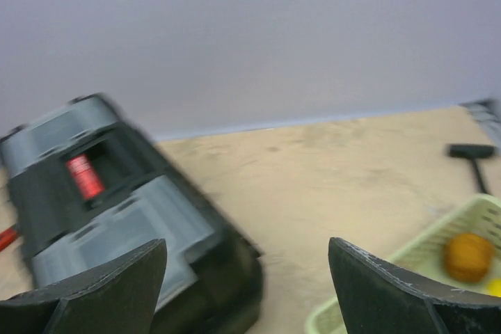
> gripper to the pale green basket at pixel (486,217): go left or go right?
right
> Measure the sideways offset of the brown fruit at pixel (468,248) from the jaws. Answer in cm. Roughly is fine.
28 centimetres right
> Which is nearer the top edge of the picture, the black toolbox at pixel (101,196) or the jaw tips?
the black toolbox at pixel (101,196)
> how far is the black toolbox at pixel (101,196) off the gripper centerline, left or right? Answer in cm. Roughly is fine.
16 centimetres left
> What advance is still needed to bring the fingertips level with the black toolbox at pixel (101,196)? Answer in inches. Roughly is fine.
about 6 inches
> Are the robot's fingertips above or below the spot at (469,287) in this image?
above
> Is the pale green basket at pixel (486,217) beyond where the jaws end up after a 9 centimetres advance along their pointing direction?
yes
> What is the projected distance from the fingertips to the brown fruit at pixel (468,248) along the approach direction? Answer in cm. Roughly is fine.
about 13 centimetres
